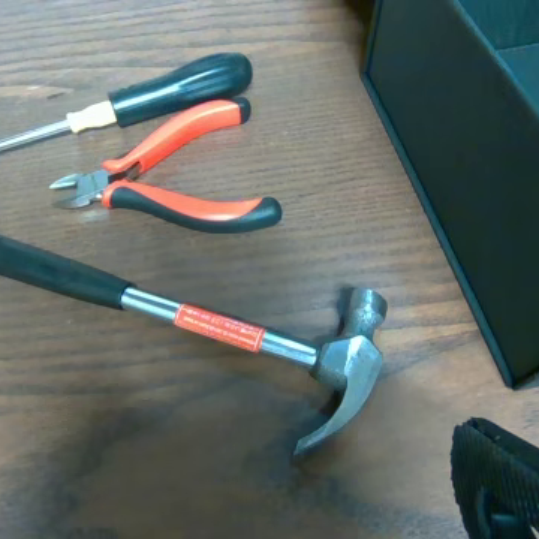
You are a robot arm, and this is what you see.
<question>How far apart are the fingertips and the red-handled pliers seen at column 105, row 186?
A: 4.9 centimetres
B: 8.9 centimetres
C: 29.1 centimetres
D: 16.1 centimetres</question>
<answer>D</answer>
<question>Need the left-right offset of the hammer seen at column 342, row 361 wrt the fingertips.
A: 4.5 centimetres right
B: 4.5 centimetres left</question>
<answer>A</answer>
<question>What lateral correction lines the TCP up with the screwdriver seen at column 211, row 77 in centimeters?</question>
<answer>0.3 centimetres left</answer>
